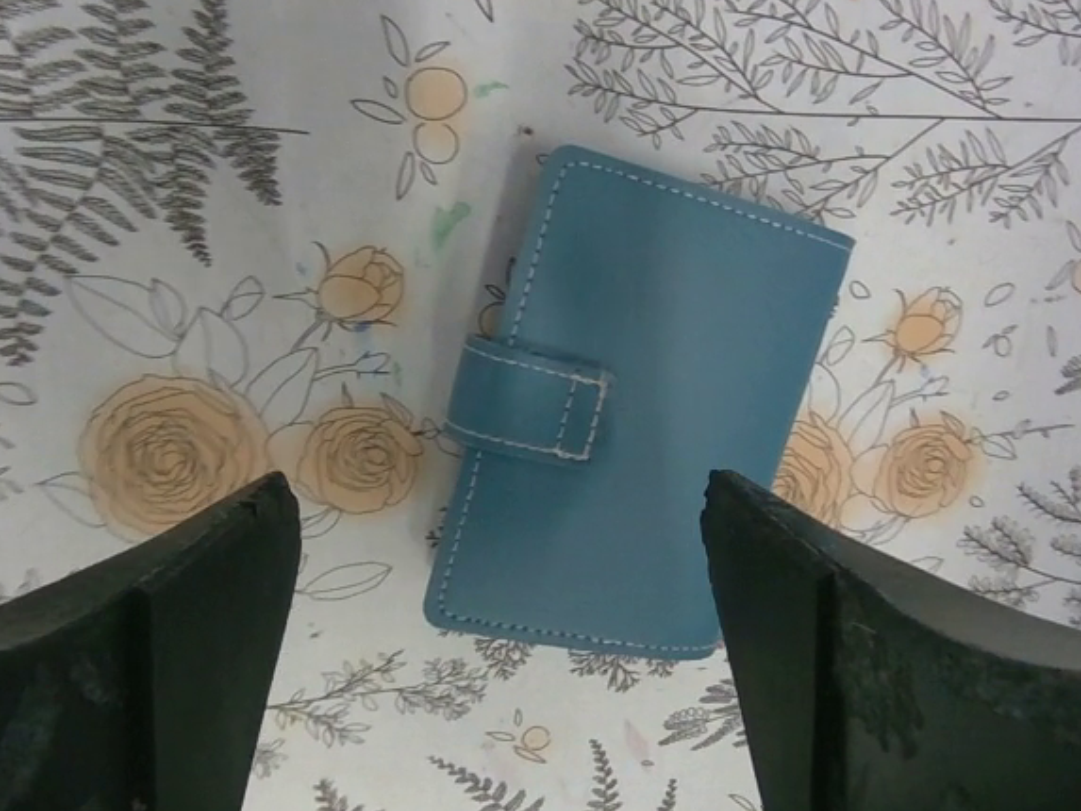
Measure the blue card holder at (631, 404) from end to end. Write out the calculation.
Physical span ≈ 11.2 cm
Edge pixels: (540, 644), (698, 183)
Span in the image = √((698 - 540)² + (644 - 183)²) = 487 px
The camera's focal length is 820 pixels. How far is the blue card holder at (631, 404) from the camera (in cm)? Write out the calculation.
Distance from the camera = focal length × physical span / span in the image = 820 × 11.2 / 487 = 18.9 cm
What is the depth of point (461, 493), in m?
0.184
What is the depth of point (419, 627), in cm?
20.1
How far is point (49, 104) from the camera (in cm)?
16.0
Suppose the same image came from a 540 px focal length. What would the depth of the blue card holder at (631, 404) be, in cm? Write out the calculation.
Distance from the camera = focal length × physical span / span in the image = 540 × 11.2 / 487 = 12.4 cm
